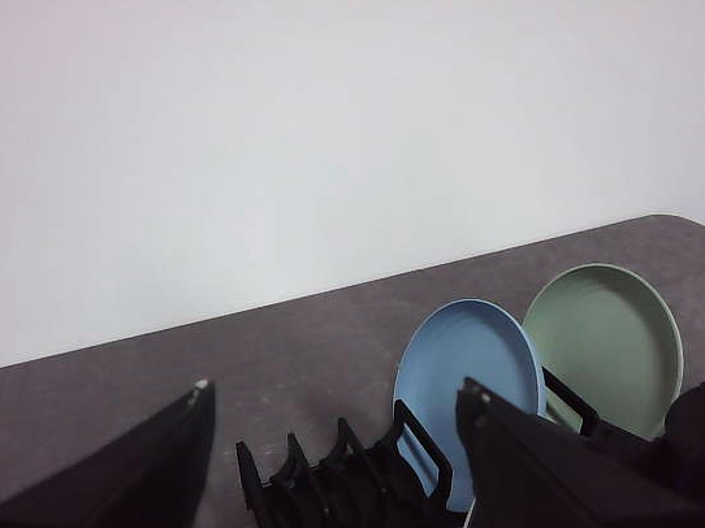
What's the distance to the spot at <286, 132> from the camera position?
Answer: approx. 83.1 cm
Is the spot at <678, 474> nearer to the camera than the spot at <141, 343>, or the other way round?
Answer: the spot at <678, 474>
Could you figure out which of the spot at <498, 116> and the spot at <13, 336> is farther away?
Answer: the spot at <498, 116>
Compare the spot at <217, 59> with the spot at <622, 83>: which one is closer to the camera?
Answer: the spot at <217, 59>
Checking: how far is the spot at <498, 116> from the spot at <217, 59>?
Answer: approx. 44.2 cm
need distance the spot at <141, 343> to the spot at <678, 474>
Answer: approx. 73.8 cm
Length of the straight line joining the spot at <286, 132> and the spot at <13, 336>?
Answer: approx. 47.4 cm
